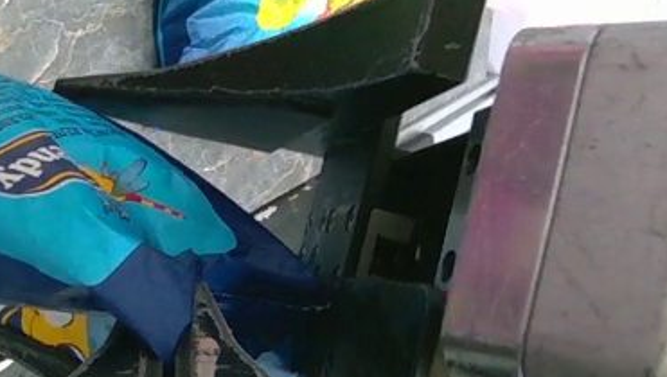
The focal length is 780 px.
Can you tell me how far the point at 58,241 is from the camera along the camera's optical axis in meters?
0.117

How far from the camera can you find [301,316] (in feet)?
0.553

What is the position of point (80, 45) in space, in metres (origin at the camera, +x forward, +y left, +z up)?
(0.326, 0.111, 0.063)

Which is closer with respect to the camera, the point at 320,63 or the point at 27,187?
the point at 27,187

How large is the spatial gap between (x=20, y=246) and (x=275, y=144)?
9.8cm

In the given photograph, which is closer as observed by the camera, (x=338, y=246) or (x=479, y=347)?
(x=479, y=347)

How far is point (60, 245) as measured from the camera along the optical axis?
0.383 feet

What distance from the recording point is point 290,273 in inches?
6.58

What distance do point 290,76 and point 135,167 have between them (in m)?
0.039

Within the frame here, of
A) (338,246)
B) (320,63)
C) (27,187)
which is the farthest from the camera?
(338,246)

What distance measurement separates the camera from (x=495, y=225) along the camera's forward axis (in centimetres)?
13.0

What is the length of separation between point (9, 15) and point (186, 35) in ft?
0.296

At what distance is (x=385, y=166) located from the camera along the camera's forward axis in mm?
181

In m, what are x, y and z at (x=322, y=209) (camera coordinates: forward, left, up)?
(0.205, 0.004, -0.005)

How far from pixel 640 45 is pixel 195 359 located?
0.079 meters

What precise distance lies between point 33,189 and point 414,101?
0.239ft

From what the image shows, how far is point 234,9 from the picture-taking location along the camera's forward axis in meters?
0.364

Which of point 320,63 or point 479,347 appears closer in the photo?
point 479,347

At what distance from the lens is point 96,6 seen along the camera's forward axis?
1.084ft

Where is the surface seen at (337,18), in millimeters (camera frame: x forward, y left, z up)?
(161, 0, 35)

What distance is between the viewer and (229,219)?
0.539 ft

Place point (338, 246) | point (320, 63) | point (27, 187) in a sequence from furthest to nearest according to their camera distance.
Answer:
point (338, 246) → point (320, 63) → point (27, 187)

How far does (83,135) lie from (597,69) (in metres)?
0.090
